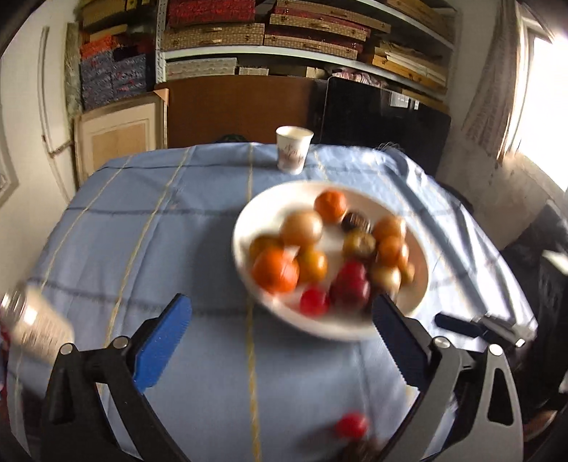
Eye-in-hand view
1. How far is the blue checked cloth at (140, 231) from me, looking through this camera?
around 28.1 centimetres
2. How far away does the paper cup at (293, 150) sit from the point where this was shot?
around 41.2 centimetres
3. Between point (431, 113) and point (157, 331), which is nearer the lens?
point (157, 331)
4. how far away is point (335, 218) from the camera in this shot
around 31.2 centimetres
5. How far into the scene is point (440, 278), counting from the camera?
around 27.8 centimetres
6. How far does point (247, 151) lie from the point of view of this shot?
around 50.1 centimetres
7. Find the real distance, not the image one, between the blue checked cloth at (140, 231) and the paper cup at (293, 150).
around 30.9 centimetres
